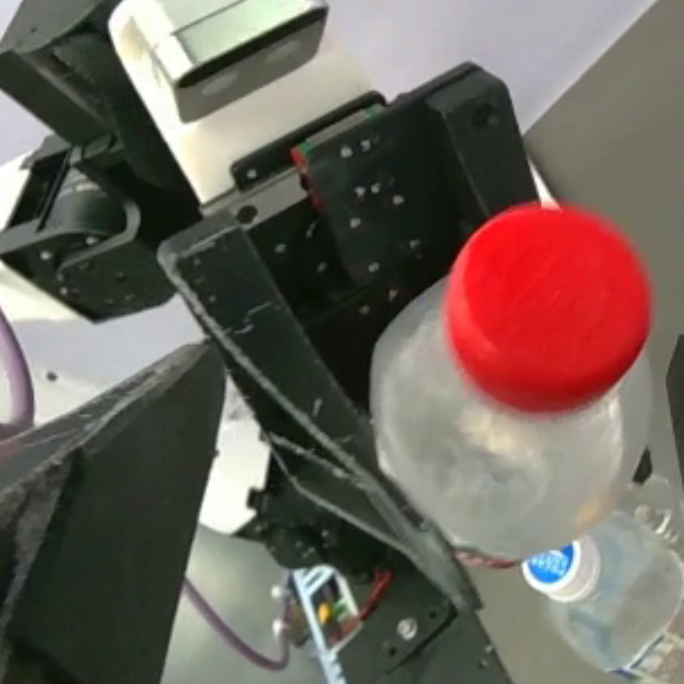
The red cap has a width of 3.0 cm.
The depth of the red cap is 13.4 cm.
